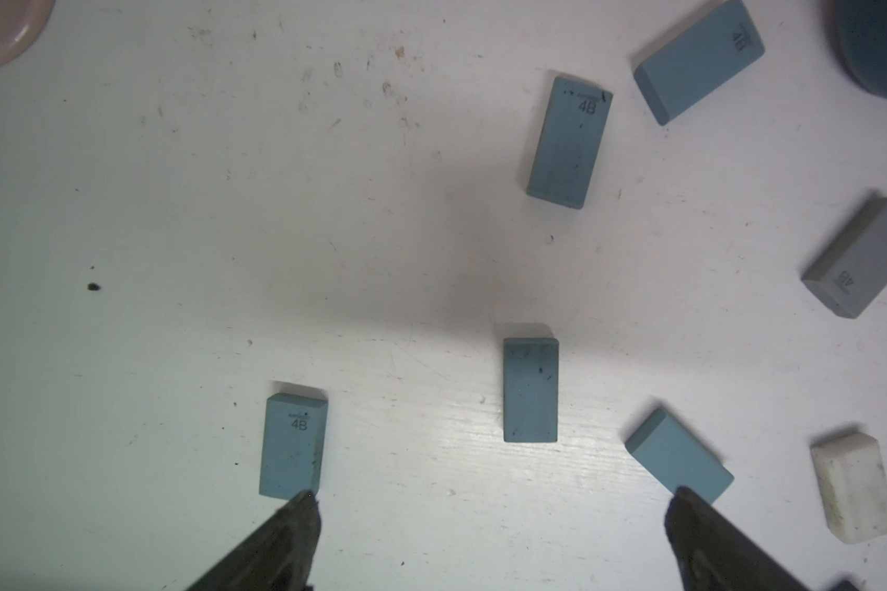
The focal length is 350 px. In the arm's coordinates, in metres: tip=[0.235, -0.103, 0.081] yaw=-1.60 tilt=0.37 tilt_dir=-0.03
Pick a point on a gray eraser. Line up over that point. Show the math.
Gray eraser: at (865, 256)
Where the gripper would land: (496, 405)
Error right in the picture ≈ 0.158 m
Error up in the picture ≈ 0.065 m
Picture right, in the arm's axes = (cos(yaw), sin(yaw)) = (cos(-1.60), sin(-1.60)) = (-0.029, -1.000)
Picture up, in the arm's axes = (-sin(yaw), cos(yaw)) = (1.000, -0.029)
Move = error right * picture right + error up * picture up = 0.158 * (-0.029, -1.000) + 0.065 * (1.000, -0.029) = (0.060, -0.160) m
Target = tip + move = (0.235, -0.103) + (0.060, -0.160) = (0.295, -0.263) m
Length of the move = sqrt(0.060^2 + (-0.160)^2) = 0.171 m
Lined up before moving (within 0.02 m)? 0.171 >= 0.02, so no
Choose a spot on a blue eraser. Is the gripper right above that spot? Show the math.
Blue eraser: at (569, 141)
Where the gripper would land: (496, 405)
Error right in the picture ≈ 0.031 m
Error up in the picture ≈ 0.109 m
Picture right, in the arm's axes = (cos(yaw), sin(yaw)) = (cos(-1.60), sin(-1.60)) = (-0.029, -1.000)
Picture up, in the arm's axes = (-sin(yaw), cos(yaw)) = (1.000, -0.029)
Move = error right * picture right + error up * picture up = 0.031 * (-0.029, -1.000) + 0.109 * (1.000, -0.029) = (0.108, -0.034) m
Target = tip + move = (0.235, -0.103) + (0.108, -0.034) = (0.343, -0.137) m
Length of the move = sqrt(0.108^2 + (-0.034)^2) = 0.113 m
Lined up (within 0.02 m)? 0.113 >= 0.02, so no
